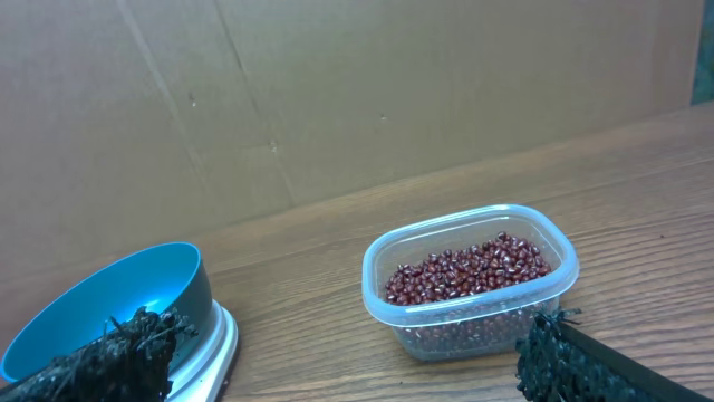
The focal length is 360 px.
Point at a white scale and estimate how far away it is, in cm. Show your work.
Position in the image: (196, 377)
Opposite edges: (191, 350), (227, 371)
Span in the image = √((227 − 191)² + (371 − 350)²) = 42 px
Real span ≈ 3.8 cm
Depth = focal length × real span ÷ span in the image = 360 × 3.8 ÷ 42 = 32.6 cm
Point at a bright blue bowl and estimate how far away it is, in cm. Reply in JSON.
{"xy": [157, 278], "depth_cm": 40.7}
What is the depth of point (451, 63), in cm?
55.2
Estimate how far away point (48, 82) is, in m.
0.584
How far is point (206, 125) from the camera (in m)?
0.608
